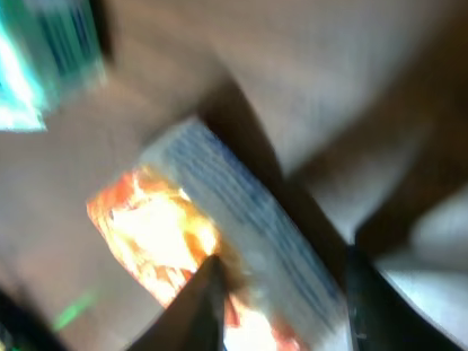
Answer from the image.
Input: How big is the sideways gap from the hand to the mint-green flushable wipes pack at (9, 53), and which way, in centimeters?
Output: left by 6.8 centimeters
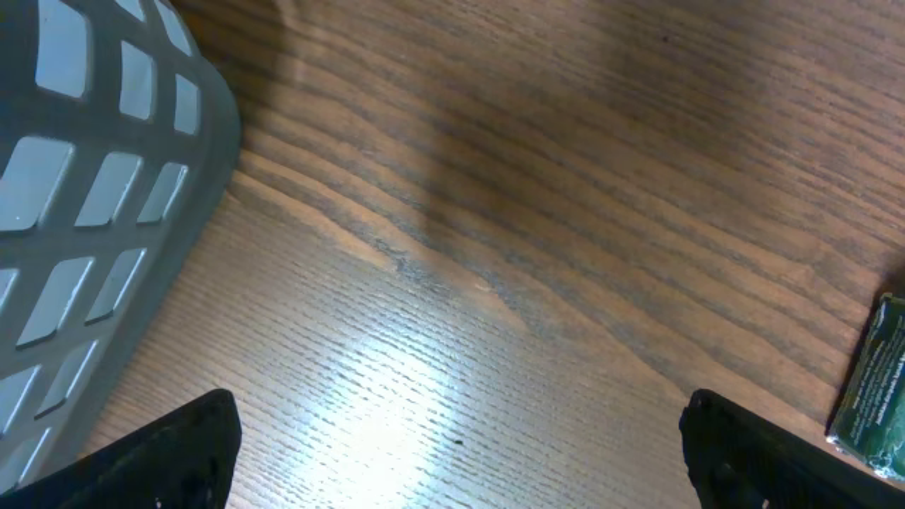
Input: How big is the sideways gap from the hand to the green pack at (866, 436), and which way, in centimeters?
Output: right by 15.4 centimeters
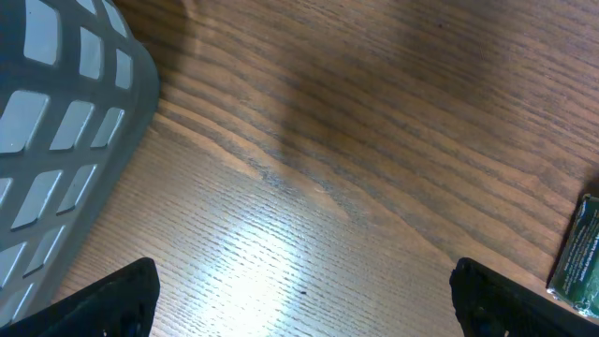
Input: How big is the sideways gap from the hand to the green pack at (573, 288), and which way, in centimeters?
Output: right by 15.4 centimeters
